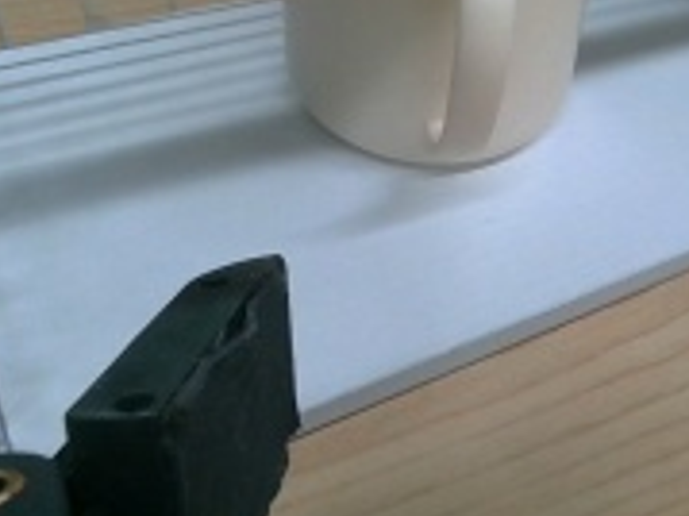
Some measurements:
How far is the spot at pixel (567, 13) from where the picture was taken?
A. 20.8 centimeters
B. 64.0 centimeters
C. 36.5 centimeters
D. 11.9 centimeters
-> A
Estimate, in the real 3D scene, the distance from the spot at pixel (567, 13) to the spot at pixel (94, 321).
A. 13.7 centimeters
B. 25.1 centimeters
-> A
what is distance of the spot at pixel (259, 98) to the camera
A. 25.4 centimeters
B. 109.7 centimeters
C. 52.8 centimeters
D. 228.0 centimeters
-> A
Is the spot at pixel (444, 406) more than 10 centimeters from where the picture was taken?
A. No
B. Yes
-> B
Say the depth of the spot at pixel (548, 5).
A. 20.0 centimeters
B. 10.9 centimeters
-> A
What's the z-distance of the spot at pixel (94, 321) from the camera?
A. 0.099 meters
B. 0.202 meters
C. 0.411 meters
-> B
